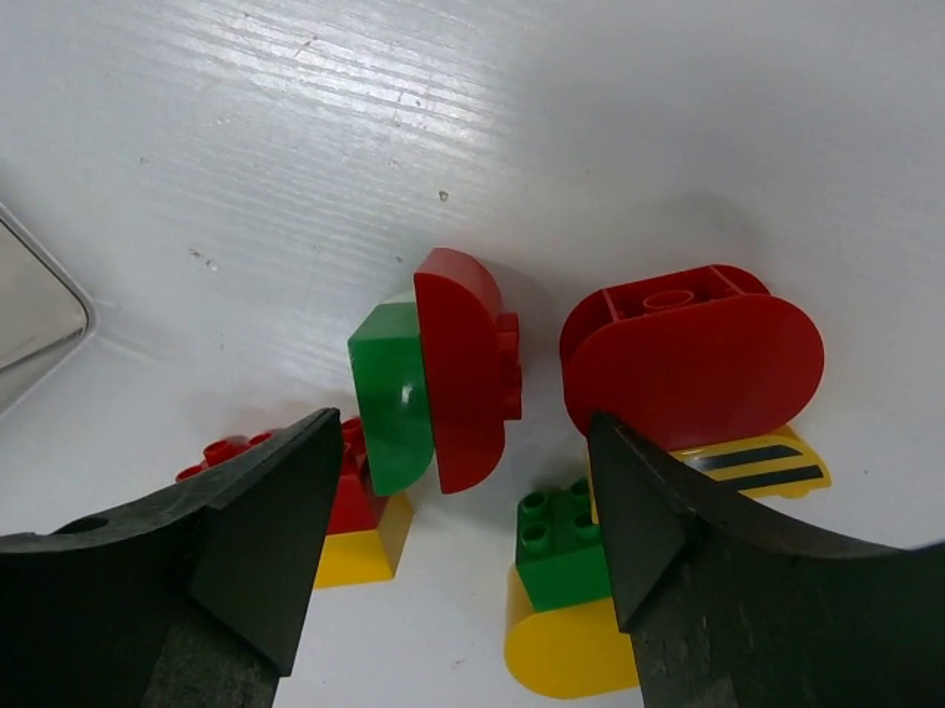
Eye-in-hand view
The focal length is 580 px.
Is the small green brick located at 558,552 positioned less than 2cm from the arm's fingertips?
Answer:
nope
